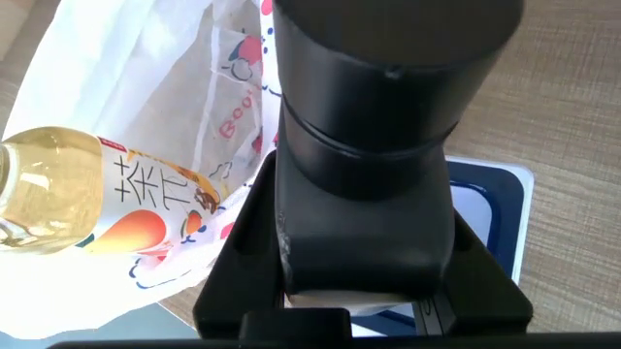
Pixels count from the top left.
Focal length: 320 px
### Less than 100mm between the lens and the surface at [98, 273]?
no

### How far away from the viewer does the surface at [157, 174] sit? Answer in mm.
201

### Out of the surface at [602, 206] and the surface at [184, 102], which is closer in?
surface at [602, 206]

